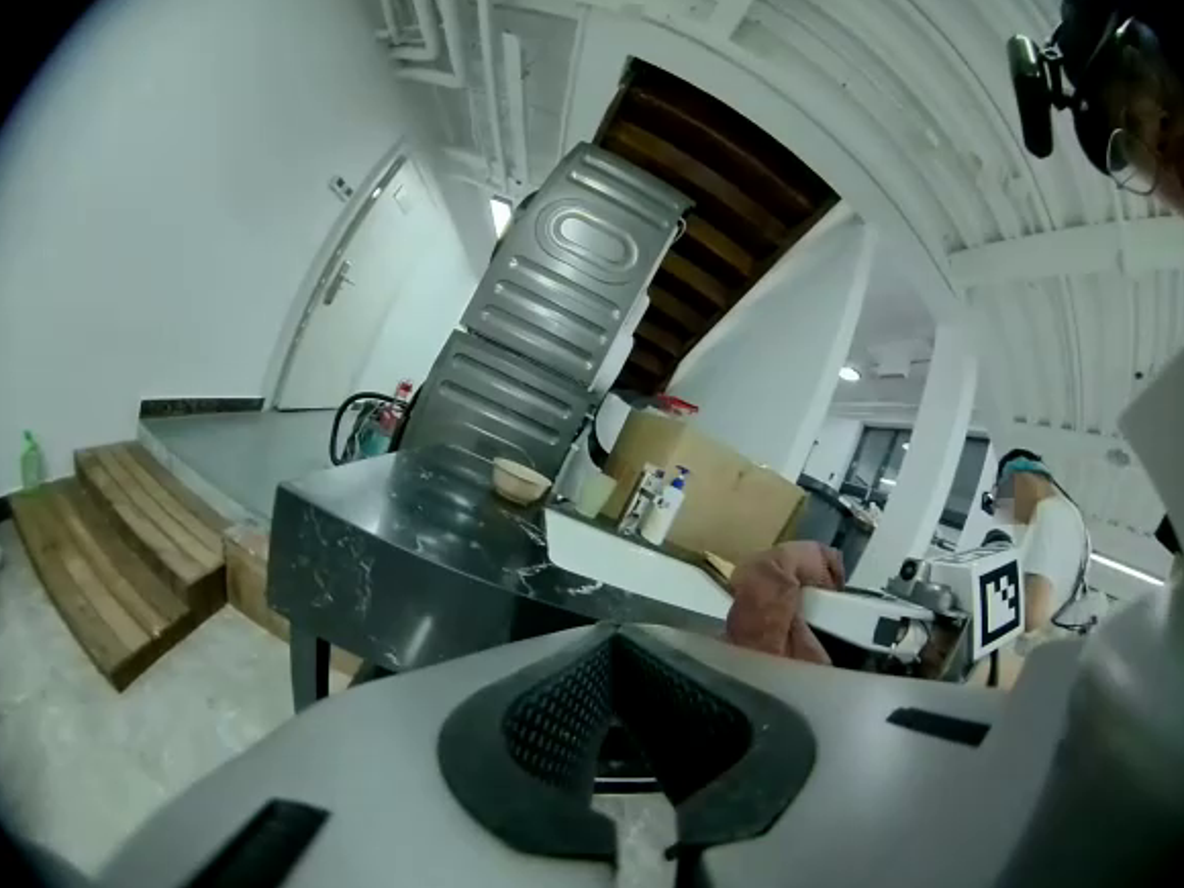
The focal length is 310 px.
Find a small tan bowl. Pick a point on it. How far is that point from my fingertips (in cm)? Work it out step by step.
Where the fingertips would meet: at (630, 620), depth ≈ 11.0 cm
Small tan bowl: at (521, 480), depth ≈ 53.3 cm
Ahead = object depth - fingertip depth = 53.3 - 11.0 = 42.3 cm
Right of the fingertips ≈ -16.4 cm
Down from the fingertips ≈ -5.1 cm
Distance = √(ahead² + right² + down²) = √(42.3² + (-16.4)² + (-5.1)²) = 45.7 cm
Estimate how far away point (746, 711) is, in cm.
5.5
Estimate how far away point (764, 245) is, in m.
1.498
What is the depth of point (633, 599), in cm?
38.4
